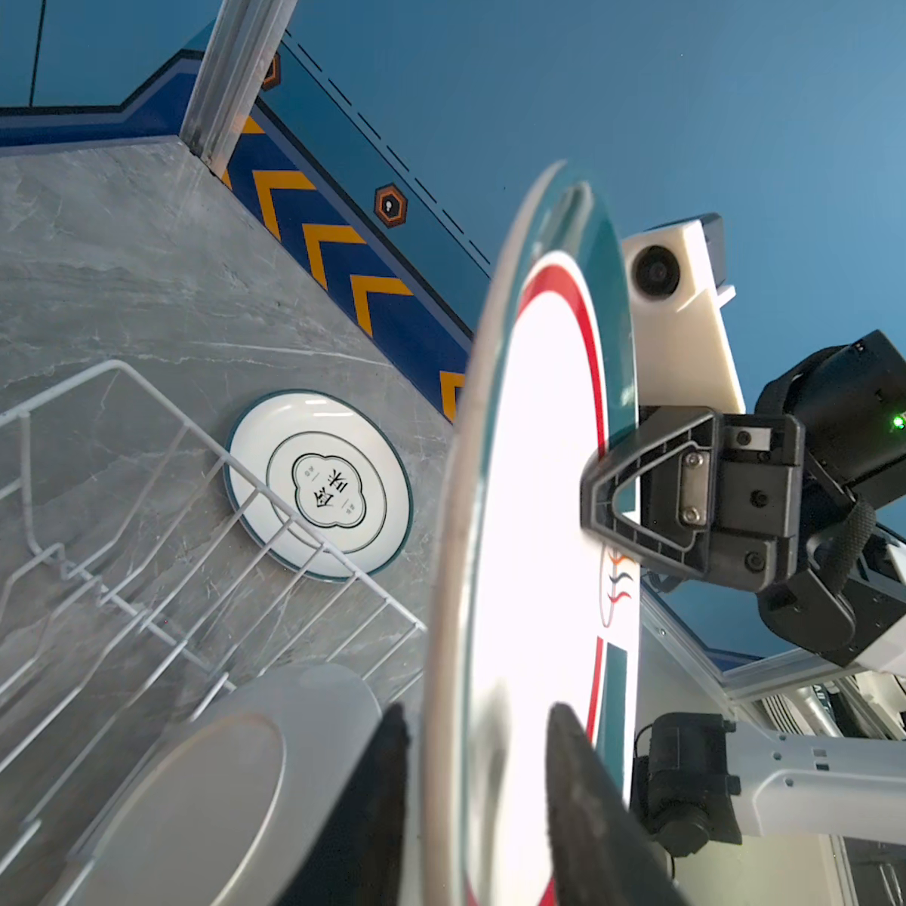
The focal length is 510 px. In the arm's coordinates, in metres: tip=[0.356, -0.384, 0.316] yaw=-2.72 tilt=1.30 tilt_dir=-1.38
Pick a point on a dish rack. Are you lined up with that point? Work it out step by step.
Dish rack: at (24, 602)
Going straight down, the gripper lands at: (473, 738)
Error right in the picture ~ -0.088 m
Error up in the picture ~ 0.114 m
Picture right, in the arm's axes = (cos(yaw), sin(yaw)) = (cos(-2.72), sin(-2.72)) = (-0.912, -0.409)
Picture up, in the arm's axes = (-sin(yaw), cos(yaw)) = (0.409, -0.912)
Move = error right * picture right + error up * picture up = -0.088 * (-0.912, -0.409) + 0.114 * (0.409, -0.912) = (0.127, -0.068) m
New position = tip + move = (0.356, -0.384) + (0.127, -0.068) = (0.483, -0.452) m
Distance to move = sqrt(0.127**2 + (-0.068)**2) = 0.144 m
Lined up (within 0.02 m)? 0.144 >= 0.02, so no
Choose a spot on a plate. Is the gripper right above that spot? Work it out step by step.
Plate: at (316, 451)
Going straight down, the gripper lands at: (473, 738)
Error right in the picture ~ 0.046 m (measured parallel to the ground, though from here the point appears left of the landing spot)
Error up in the picture ~ 0.289 m
Picture right, in the arm's axes = (cos(yaw), sin(yaw)) = (cos(-2.72), sin(-2.72)) = (-0.912, -0.409)
Picture up, in the arm's axes = (-sin(yaw), cos(yaw)) = (0.409, -0.912)
Move = error right * picture right + error up * picture up = 0.046 * (-0.912, -0.409) + 0.289 * (0.409, -0.912) = (0.076, -0.282) m
New position = tip + move = (0.356, -0.384) + (0.076, -0.282) = (0.432, -0.666) m
Distance to move = sqrt(0.076**2 + (-0.282)**2) = 0.292 m
Lined up (within 0.02 m)? 0.292 >= 0.02, so no
